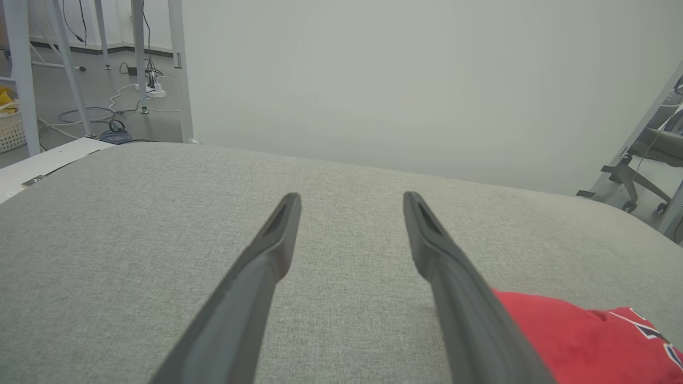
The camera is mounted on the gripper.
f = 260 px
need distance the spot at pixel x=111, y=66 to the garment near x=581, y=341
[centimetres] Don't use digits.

two hundred ninety-eight centimetres

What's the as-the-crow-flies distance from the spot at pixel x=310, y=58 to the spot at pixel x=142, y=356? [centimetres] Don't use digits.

fifty-eight centimetres

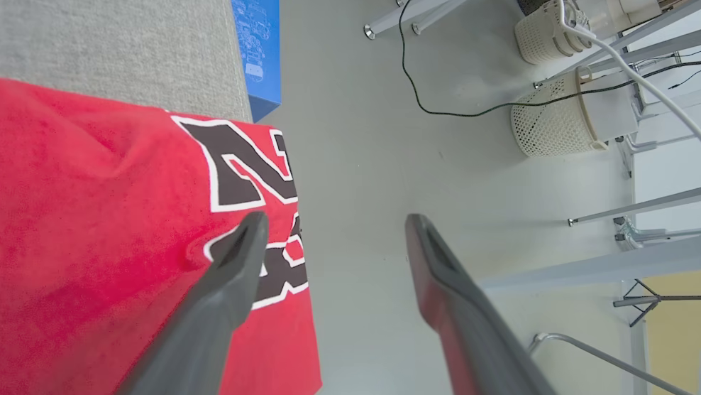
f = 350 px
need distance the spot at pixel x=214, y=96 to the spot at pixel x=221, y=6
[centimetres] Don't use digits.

seven centimetres

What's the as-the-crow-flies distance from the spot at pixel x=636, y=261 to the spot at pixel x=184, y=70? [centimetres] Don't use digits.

seventy-seven centimetres

